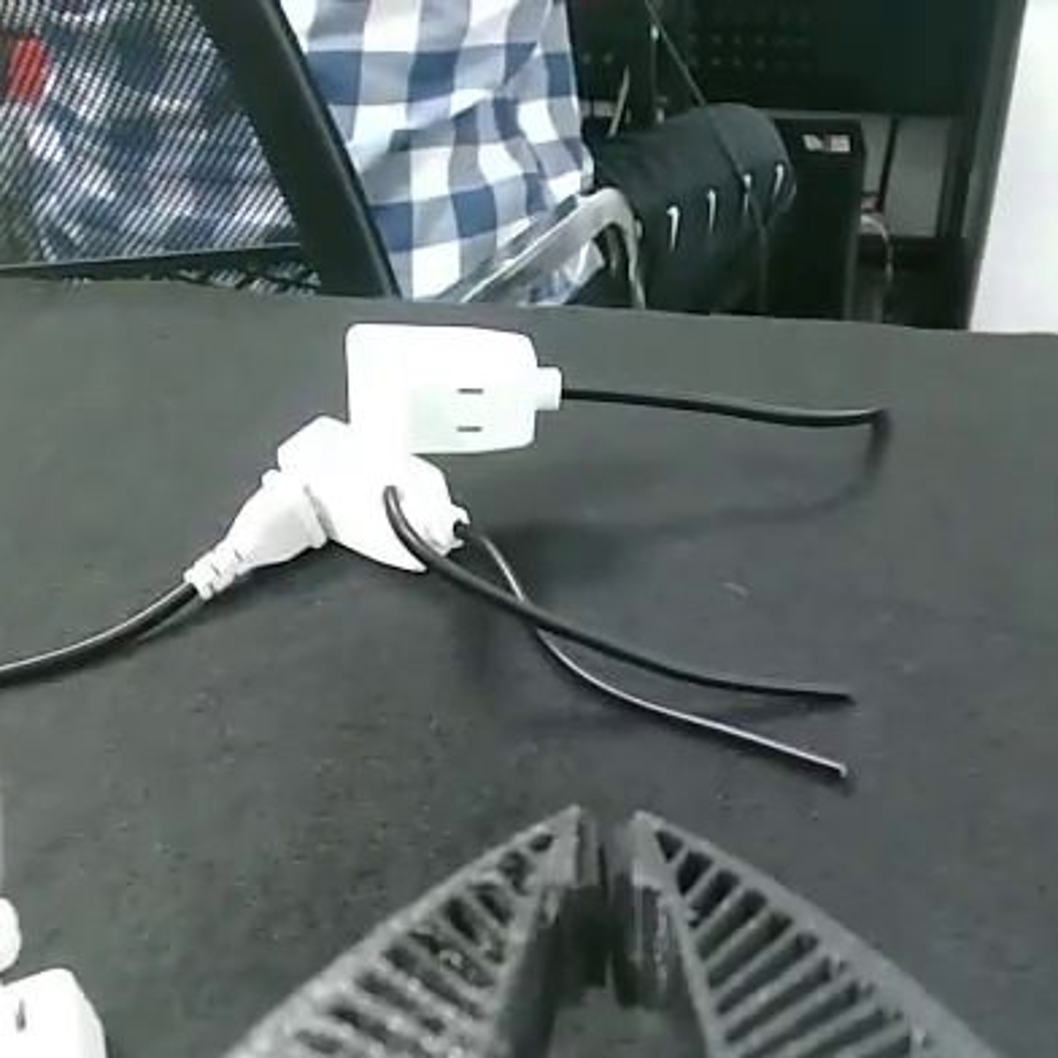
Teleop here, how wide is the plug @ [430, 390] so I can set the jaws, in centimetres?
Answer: Close to 3.1cm.
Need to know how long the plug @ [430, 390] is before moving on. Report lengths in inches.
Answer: 2.1in or so.
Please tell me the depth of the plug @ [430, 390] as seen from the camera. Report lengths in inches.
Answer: It's roughly 12.0in from the lens.
